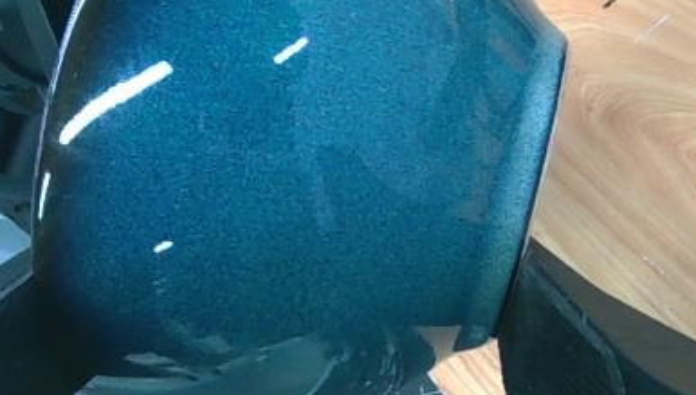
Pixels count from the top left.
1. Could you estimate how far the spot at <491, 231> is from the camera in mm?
118 millimeters
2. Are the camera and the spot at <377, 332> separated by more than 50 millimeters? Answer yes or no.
yes
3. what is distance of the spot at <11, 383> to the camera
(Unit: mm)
107 millimeters
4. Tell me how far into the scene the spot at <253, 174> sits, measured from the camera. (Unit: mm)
103 millimeters
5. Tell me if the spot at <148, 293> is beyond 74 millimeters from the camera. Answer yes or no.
yes
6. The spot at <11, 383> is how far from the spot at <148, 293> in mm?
23 millimeters
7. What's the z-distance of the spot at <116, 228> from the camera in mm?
103 millimeters
